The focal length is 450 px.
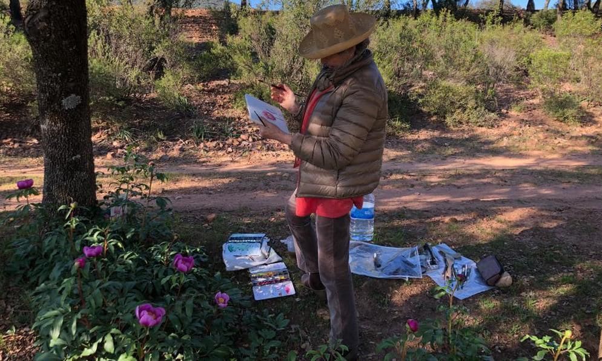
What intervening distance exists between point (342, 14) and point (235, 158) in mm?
6396

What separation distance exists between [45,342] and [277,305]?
4.78 feet

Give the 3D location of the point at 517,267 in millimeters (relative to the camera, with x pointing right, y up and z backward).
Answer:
(1734, -699, -3627)

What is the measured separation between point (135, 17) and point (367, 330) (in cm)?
1052

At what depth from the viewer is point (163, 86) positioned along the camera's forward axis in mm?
10367

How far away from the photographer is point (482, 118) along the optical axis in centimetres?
1087

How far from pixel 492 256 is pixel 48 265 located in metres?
3.12

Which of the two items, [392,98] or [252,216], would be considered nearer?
[252,216]

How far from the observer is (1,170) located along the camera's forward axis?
23.2ft

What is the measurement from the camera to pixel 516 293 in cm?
329

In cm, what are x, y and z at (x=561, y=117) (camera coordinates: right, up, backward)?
(632, 153, -1097)

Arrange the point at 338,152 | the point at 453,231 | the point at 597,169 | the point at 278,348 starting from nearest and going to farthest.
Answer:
the point at 338,152 < the point at 278,348 < the point at 453,231 < the point at 597,169

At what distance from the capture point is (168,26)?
1180cm

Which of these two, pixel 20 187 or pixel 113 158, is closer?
pixel 20 187

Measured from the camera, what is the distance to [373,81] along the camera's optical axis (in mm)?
2162

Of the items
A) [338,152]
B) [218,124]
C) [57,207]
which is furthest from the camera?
[218,124]

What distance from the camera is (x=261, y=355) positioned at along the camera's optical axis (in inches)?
99.3

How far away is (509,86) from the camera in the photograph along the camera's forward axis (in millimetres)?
13531

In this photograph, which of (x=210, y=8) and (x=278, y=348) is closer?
(x=278, y=348)

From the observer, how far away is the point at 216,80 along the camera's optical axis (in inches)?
509

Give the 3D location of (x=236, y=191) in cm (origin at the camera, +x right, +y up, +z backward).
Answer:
(-85, -15, -595)

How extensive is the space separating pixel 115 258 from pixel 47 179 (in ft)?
3.32

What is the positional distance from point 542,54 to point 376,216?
34.3 feet
